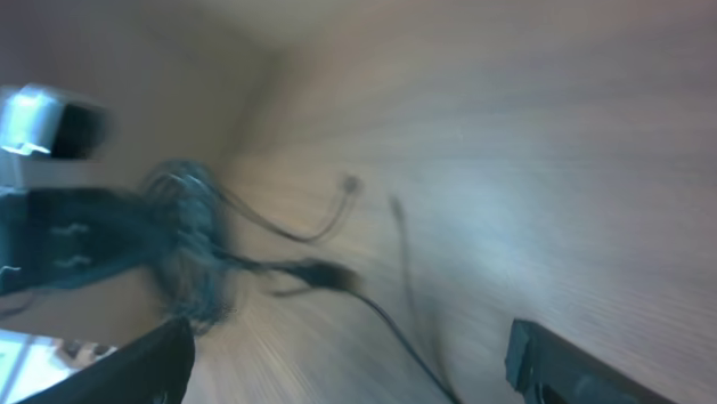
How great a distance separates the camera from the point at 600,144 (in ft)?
0.702

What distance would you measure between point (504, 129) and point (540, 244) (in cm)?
9.3

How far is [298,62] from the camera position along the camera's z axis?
2.238 ft

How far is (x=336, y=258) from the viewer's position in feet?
1.232

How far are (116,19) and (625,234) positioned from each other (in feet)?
3.026

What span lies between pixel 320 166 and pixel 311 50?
0.931 ft

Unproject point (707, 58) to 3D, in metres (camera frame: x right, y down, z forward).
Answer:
(0.178, -0.073, 0.188)

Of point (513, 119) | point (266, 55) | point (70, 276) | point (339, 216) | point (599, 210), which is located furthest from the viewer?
point (266, 55)

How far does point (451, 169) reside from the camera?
0.297 m

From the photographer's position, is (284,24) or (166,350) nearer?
(166,350)

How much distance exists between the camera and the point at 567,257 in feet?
0.679

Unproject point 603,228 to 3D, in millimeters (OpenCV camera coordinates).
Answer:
(131, 14, 197)

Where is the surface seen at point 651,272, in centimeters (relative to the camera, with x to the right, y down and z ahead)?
(14.0, 3.3, 17.5)

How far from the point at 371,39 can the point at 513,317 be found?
39.7 cm

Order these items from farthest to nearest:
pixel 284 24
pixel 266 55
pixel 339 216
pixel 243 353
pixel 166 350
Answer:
pixel 266 55
pixel 284 24
pixel 243 353
pixel 339 216
pixel 166 350

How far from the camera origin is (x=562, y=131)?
235 millimetres

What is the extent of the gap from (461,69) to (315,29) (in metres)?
0.431

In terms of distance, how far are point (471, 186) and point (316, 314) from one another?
0.660 feet

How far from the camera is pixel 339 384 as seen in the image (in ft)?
1.026

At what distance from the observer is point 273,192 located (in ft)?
1.847

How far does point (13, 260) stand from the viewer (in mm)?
214

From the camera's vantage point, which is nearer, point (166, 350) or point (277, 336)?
point (166, 350)

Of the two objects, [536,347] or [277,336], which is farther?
[277,336]
